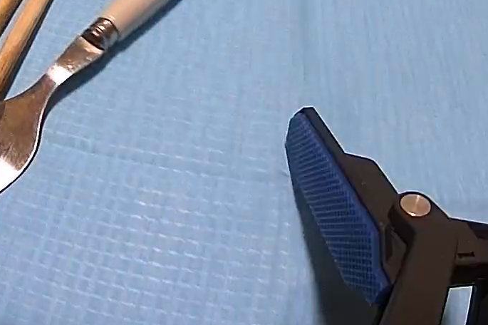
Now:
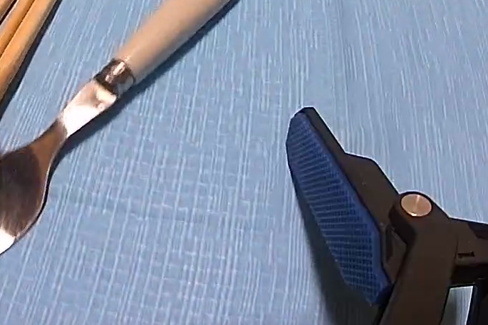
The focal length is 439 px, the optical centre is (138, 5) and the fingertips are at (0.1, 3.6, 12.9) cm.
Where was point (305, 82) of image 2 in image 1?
[265, 48]
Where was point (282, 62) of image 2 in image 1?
[244, 29]
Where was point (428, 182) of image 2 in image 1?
[379, 149]
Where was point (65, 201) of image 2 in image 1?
[54, 143]
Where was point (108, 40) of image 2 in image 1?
[88, 3]
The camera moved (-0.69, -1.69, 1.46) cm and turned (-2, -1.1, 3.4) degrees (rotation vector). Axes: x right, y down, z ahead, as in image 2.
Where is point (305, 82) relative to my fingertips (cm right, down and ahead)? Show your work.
Match in image 1: (265, 48)
Lens distortion: large, but it has little effect on this depth
Corrected for the turn = (265, 48) rotated by (2, 1.1, -3.4) degrees = (276, 25)
Shift in y = 25 - 82 = -57 px
Pixels from centre = 25 - 5 = 20 px
Depth = (focal length · move down - pixels from centre · move ahead) / shift = (439 · (-1.69) - 20 · 1.46) / (-57) = (-741.91 - 29.2) / (-57) = -771.11 / (-57) = 13.5 cm
Right of the camera ≈ 5.5 cm
Down from the camera ≈ 2.5 cm
From the fingertips = (right, down, depth) - fingertips = (5.5, 2.5, 13.5) - (0.1, 3.6, 12.9) = (5.4, -1.1, 0.6) cm
Between the fingers? no
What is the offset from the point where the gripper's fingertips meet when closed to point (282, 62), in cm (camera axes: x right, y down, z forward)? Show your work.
Match in image 1: (244, 29)
Lens distortion: small
Corrected for the turn = (244, 29) rotated by (2, 1.1, -3.4) degrees = (254, 7)
Shift in y = 7 - 62 = -55 px
Pixels from centre = 7 - 5 = 2 px
Depth = (focal length · move down - pixels from centre · move ahead) / shift = (439 · (-1.69) - 2 · 1.46) / (-55) = (-741.91 - 2.92) / (-55) = -744.83 / (-55) = 13.5 cm
Right of the camera ≈ 4.6 cm
Down from the camera ≈ 1.8 cm
From the fingertips = (right, down, depth) - fingertips = (4.6, 1.8, 13.5) - (0.1, 3.6, 12.9) = (4.5, -1.8, 0.6) cm
Between the fingers? maybe
